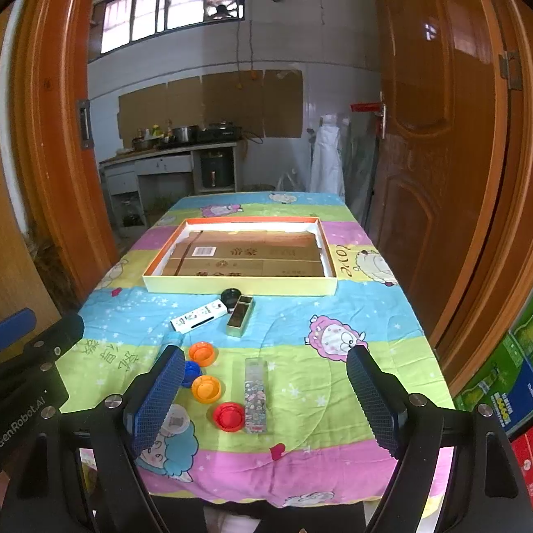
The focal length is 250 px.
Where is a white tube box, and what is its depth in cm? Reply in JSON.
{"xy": [199, 320], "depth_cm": 31.9}
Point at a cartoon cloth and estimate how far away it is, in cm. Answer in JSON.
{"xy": [354, 311], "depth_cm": 33.8}
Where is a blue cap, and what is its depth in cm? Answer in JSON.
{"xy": [192, 368], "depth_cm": 25.3}
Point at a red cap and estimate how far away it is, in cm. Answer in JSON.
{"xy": [228, 415], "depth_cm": 21.9}
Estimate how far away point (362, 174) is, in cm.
156.4
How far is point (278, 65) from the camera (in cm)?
159.0
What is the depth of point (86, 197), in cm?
35.2
